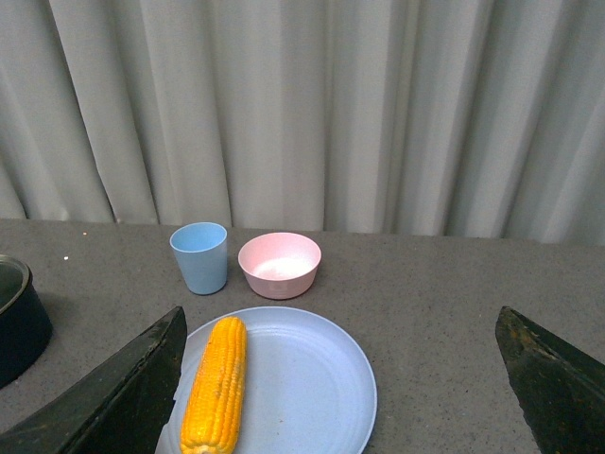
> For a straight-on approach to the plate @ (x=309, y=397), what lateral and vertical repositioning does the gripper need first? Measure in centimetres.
left by 0 and down by 27
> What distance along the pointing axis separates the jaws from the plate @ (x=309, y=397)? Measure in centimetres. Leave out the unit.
17
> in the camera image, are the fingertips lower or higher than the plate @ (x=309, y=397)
higher
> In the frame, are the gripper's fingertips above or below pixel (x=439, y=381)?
above
